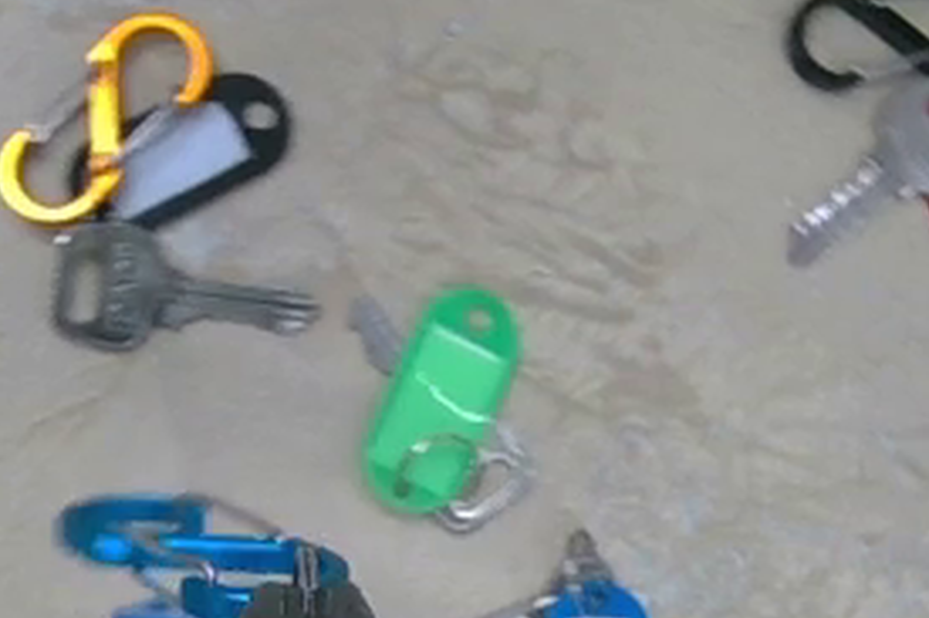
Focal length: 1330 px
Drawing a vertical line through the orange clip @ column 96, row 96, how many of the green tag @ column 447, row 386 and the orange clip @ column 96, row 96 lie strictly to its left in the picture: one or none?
None

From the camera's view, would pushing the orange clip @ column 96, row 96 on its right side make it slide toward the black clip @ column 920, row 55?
No

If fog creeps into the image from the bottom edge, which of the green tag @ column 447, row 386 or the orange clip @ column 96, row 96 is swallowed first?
The green tag

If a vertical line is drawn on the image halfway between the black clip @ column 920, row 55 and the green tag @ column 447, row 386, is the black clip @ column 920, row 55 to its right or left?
Right

